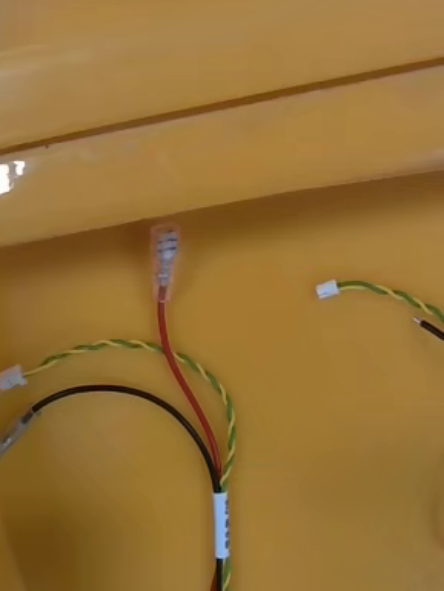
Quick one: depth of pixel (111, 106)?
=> 10.4 centimeters from the camera.
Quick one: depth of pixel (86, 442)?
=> 18.6 centimeters from the camera.
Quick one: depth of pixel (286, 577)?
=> 19.4 centimeters from the camera.
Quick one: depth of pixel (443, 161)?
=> 10.3 centimeters from the camera.
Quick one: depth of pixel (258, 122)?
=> 10.3 centimeters from the camera.
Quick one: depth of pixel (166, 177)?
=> 10.5 centimeters from the camera.
